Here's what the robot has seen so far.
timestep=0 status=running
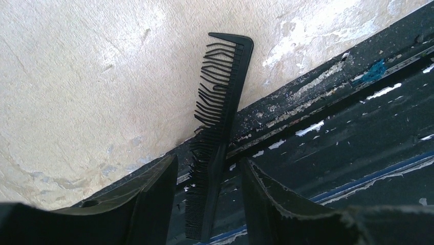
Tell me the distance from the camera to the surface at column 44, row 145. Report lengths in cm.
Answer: Around 15 cm.
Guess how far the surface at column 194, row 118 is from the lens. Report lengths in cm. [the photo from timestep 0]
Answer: Close to 14 cm.
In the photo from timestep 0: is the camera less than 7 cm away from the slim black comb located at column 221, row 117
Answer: no
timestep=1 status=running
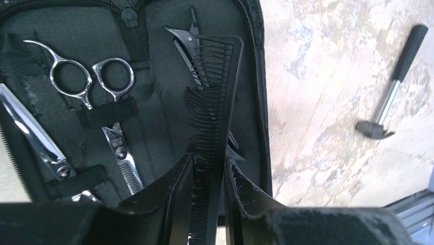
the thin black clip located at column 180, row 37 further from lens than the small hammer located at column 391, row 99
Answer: no
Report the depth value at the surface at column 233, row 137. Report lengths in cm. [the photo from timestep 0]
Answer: The depth is 15 cm.
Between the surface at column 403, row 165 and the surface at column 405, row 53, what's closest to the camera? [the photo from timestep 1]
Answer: The surface at column 405, row 53 is closest.
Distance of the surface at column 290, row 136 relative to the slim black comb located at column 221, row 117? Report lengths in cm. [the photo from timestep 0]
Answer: Roughly 5 cm in a straight line.
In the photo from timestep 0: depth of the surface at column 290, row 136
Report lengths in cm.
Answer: Maybe 14 cm.
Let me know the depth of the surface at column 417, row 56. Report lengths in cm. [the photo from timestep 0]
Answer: It's about 12 cm away.
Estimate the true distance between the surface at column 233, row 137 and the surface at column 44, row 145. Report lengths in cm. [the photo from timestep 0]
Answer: The distance is about 13 cm.
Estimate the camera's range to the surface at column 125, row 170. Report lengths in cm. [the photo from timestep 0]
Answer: It's about 16 cm away.
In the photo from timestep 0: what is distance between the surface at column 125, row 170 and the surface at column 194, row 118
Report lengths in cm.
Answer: That's roughly 7 cm.
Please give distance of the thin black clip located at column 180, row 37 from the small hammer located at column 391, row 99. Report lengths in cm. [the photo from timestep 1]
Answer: ~31 cm
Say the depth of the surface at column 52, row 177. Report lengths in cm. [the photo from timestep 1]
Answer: Estimated at 16 cm.
